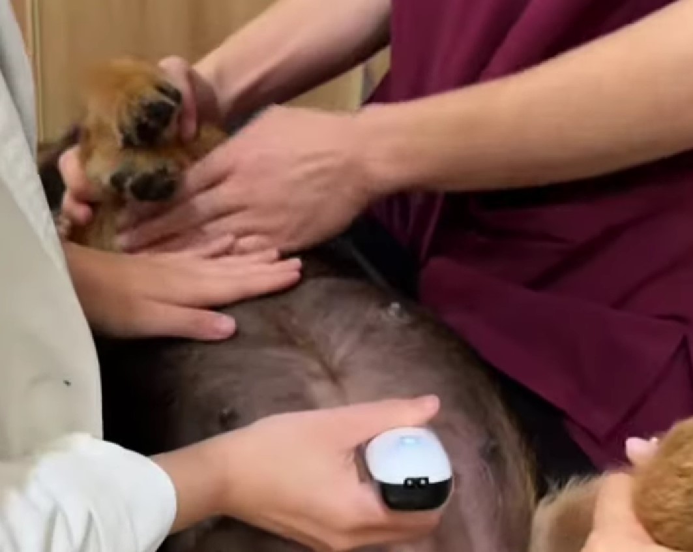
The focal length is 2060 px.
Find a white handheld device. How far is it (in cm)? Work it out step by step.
Position in the image: (410, 468)
Opposite edges: (377, 435), (444, 504)
Apparent span = √((444 − 377)² + (504 − 435)²) = 96 px
Actual span ≈ 6.0 cm
Depth = focal length × actual span ÷ apparent span = 2060 × 6.0 ÷ 96 = 128.8 cm
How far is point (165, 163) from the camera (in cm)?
156.6
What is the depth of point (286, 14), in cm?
178.0
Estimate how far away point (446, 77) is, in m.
1.581
